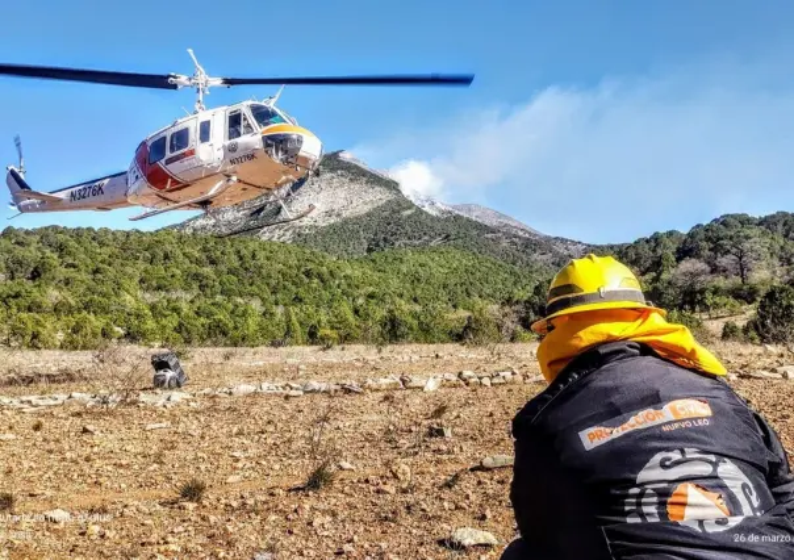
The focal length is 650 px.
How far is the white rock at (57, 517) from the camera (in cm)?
483.2
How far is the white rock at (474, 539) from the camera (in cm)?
409.8
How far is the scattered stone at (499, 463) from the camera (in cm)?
551.2
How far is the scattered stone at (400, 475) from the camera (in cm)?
546.7
